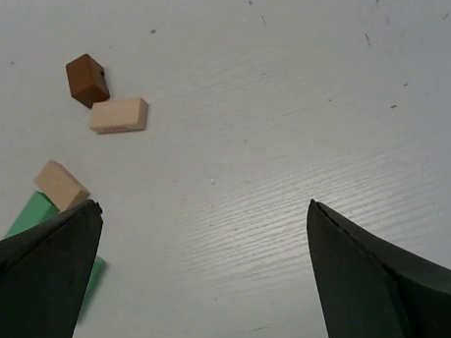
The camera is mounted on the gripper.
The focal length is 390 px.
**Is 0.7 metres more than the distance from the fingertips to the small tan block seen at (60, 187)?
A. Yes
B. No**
A. Yes

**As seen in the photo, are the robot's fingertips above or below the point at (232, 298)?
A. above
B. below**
A. above

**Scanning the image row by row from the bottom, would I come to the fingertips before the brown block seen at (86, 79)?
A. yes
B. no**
A. yes

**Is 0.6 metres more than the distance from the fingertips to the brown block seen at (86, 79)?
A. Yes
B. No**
A. Yes

